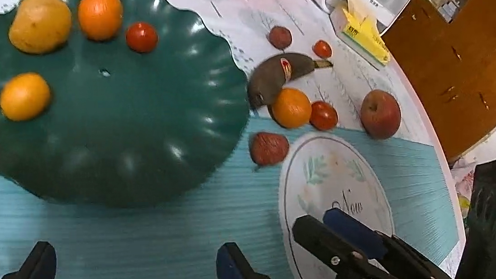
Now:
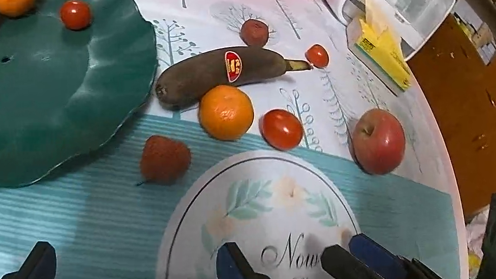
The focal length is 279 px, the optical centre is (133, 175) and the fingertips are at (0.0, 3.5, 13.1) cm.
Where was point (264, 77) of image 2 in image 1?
[301, 75]
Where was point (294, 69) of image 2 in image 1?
[320, 66]
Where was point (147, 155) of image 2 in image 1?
[260, 148]
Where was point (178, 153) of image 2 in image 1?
[282, 143]
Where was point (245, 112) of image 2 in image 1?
[307, 106]
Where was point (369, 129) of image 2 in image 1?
[373, 106]
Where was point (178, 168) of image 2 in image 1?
[284, 154]
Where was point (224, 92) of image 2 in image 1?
[290, 92]
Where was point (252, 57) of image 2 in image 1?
[295, 61]
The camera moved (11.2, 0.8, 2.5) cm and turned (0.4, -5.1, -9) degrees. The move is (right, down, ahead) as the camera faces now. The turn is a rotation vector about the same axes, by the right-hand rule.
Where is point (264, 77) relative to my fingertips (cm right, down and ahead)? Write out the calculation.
In image 1: (301, 75)
Lens distortion: too large to triangulate
Estimated depth: about 21.6 cm
Right of the camera: about 11.7 cm
Down from the camera: about -8.7 cm
Offset = (right, down, depth) - fingertips = (11.7, -8.7, 21.6) - (0.0, 3.5, 13.1) = (11.7, -12.2, 8.5) cm
Between the fingers? no
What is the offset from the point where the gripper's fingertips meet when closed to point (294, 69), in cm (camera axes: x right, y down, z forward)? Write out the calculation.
In image 1: (320, 66)
Lens distortion: too large to triangulate
Estimated depth: about 20.9 cm
Right of the camera: about 14.7 cm
Down from the camera: about -9.7 cm
Offset = (right, down, depth) - fingertips = (14.7, -9.7, 20.9) - (0.0, 3.5, 13.1) = (14.7, -13.2, 7.8) cm
Between the fingers? no
